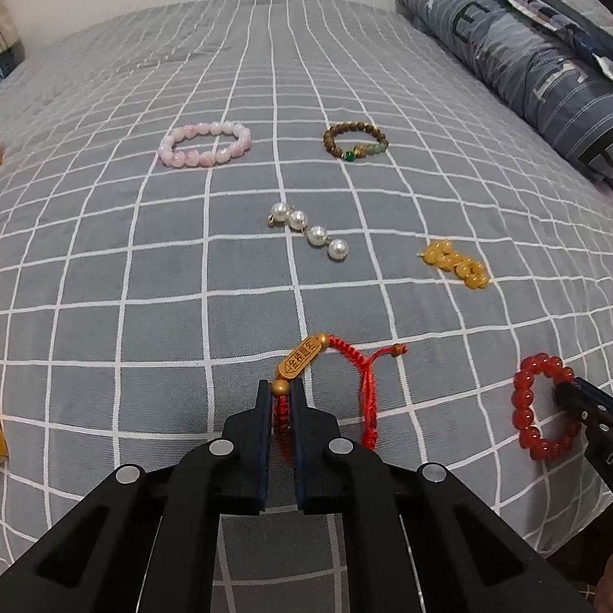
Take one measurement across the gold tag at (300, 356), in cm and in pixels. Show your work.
True size ~ 2.4 cm
Edge pixels: (281, 376), (318, 340)
Size in the image = sqrt((318 - 281)**2 + (376 - 340)**2) = 52 px
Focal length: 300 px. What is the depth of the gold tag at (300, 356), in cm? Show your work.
Depth = focal length * true size / size in the image = 300 * 2.4 / 52 = 13.8 cm
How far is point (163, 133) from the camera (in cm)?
22.7
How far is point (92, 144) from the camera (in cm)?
22.7
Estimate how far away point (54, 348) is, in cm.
14.1
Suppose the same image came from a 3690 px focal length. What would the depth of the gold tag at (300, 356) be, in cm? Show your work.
Depth = focal length * true size / size in the image = 3690 * 2.4 / 52 = 170.3 cm
